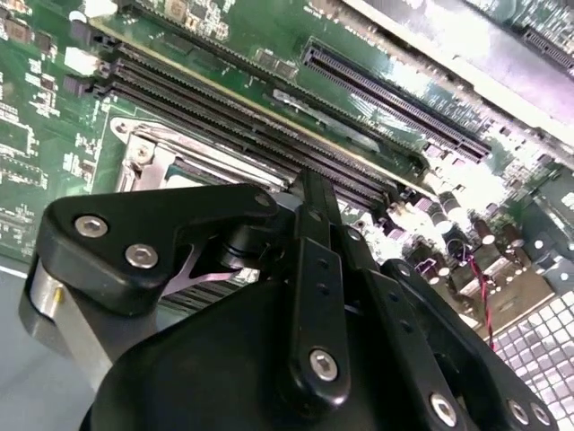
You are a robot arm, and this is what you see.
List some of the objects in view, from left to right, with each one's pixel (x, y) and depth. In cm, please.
black memory slot: [186, 95]; 14.8 cm
green motherboard: [295, 65]; 14.2 cm
black expansion slot: [343, 72]; 13.3 cm
black memory slot: [352, 193]; 17.4 cm
black cylindrical capacitor: [430, 275]; 19.8 cm
black cylindrical capacitor: [439, 220]; 17.9 cm
black cylindrical capacitor: [441, 266]; 19.4 cm
black cylindrical capacitor: [450, 204]; 17.7 cm
black cylindrical capacitor: [458, 247]; 18.1 cm
black cylindrical capacitor: [481, 226]; 18.5 cm
red wire: [482, 279]; 17.9 cm
black cylindrical capacitor: [511, 233]; 18.4 cm
black expansion slot: [530, 36]; 12.6 cm

